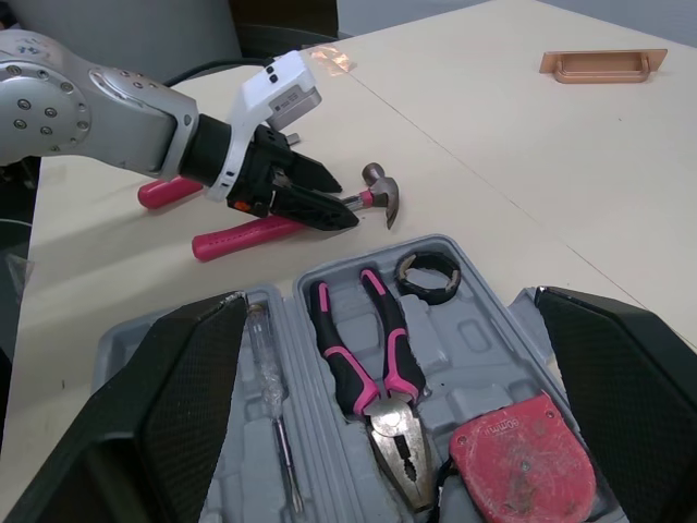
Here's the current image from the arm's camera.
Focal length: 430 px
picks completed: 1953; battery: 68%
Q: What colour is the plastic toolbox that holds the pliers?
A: The toolbox is grey.
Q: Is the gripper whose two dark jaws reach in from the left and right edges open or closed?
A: That gripper is open.
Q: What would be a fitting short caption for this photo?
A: Robot grippers and a toolkit
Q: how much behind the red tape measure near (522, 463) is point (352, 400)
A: 32 millimetres, approximately.
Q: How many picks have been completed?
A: 1953 picks have been completed.
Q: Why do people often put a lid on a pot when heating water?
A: A lid keeps the heat in, so the water boils faster.
